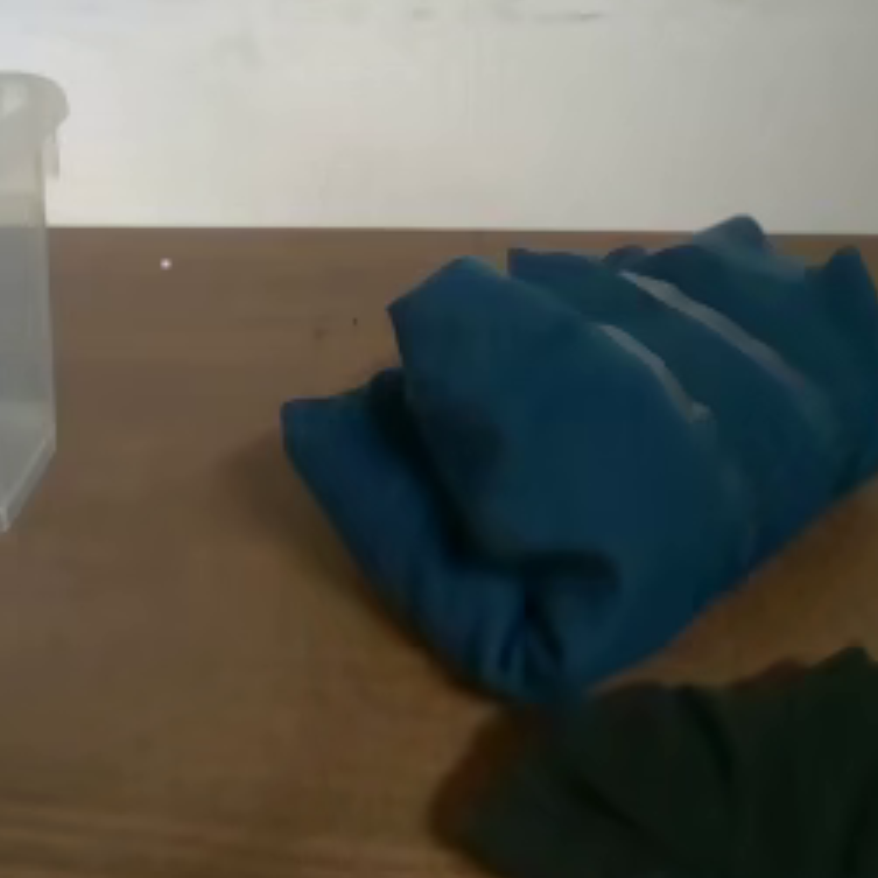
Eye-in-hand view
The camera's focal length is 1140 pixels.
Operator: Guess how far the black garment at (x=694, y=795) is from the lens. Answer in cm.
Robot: roughly 25.6cm
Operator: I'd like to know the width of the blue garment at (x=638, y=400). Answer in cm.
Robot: roughly 11.3cm
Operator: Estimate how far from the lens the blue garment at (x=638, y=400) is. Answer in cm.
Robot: roughly 30.5cm
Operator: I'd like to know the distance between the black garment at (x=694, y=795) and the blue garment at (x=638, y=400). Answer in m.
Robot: roughly 0.101m
